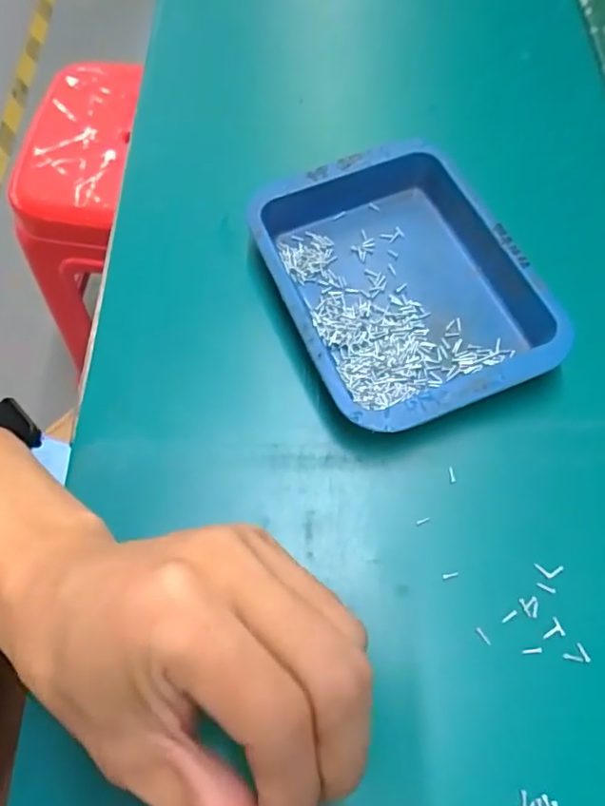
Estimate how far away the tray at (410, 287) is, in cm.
30.1
